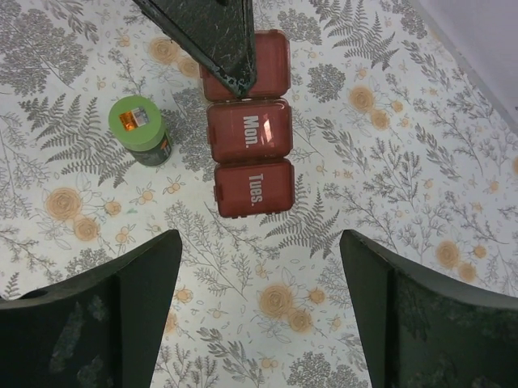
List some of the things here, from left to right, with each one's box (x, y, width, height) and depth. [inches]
green round container: [108, 95, 64, 72], 12.0 in
red pill organizer: [200, 30, 91, 72], 5.5 in
red pill organizer: [206, 99, 87, 64], 5.9 in
red pill organizer: [214, 159, 81, 59], 6.2 in

